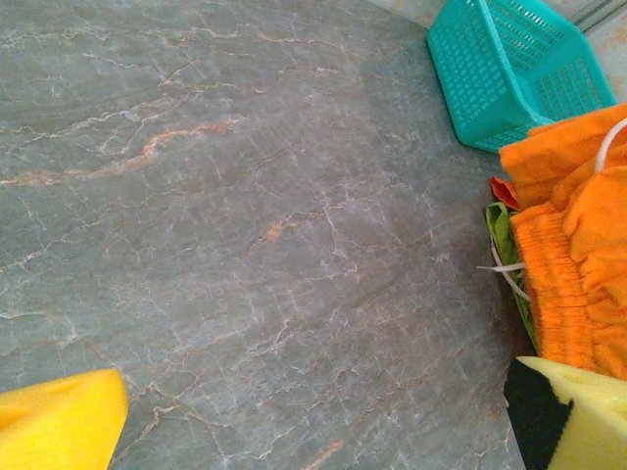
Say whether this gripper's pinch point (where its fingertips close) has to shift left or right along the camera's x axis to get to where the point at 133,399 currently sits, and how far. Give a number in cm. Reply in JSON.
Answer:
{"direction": "left", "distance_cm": 10.4}

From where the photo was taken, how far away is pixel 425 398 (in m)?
0.341

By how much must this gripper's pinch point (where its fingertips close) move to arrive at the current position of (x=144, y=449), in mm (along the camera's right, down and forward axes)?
(-96, 88, 126)

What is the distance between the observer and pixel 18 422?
0.221 feet

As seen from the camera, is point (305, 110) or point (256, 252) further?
point (305, 110)

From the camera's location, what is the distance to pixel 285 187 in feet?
1.111

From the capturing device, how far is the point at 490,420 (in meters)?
0.374

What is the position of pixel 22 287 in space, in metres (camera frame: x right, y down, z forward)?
(-0.162, 0.029, 0.215)

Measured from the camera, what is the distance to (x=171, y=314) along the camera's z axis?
25.3cm

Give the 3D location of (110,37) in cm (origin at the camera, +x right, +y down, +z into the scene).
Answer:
(-15.5, -15.5, 29.8)

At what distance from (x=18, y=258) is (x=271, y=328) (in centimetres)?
16.5

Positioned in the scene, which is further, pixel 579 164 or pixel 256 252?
pixel 579 164

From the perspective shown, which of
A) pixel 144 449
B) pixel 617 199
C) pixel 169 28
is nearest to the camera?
pixel 144 449

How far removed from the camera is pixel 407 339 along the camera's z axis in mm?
353

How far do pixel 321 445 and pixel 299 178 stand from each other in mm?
217

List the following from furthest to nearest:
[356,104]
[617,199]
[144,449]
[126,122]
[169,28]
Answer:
[356,104]
[169,28]
[617,199]
[126,122]
[144,449]

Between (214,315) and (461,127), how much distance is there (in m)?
0.410

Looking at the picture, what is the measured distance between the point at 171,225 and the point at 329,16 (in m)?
0.346

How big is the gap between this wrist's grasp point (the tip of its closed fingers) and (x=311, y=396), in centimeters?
20.9

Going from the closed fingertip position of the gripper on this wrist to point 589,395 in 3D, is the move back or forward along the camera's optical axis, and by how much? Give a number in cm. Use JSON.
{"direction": "back", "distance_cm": 2.4}

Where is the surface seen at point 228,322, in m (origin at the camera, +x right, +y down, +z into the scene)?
(-0.056, 0.061, 0.271)

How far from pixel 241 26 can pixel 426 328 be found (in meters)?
0.347

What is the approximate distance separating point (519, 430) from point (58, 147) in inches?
11.30

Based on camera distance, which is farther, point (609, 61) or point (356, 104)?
point (609, 61)

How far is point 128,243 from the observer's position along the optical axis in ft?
0.832

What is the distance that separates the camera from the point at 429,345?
0.365 meters

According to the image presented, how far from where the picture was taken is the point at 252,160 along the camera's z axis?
0.330 metres
